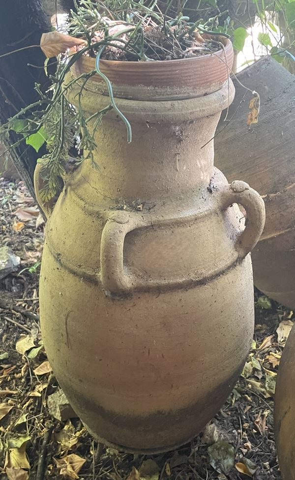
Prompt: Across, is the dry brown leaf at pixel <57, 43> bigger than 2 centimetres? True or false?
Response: true

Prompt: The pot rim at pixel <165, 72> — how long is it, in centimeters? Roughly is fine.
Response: 26 centimetres

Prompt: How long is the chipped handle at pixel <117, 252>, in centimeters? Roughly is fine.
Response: 14 centimetres

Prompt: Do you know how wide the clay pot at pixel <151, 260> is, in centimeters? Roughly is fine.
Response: 38 centimetres

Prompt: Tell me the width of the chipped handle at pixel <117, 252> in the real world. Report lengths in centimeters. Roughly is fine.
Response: 4 centimetres

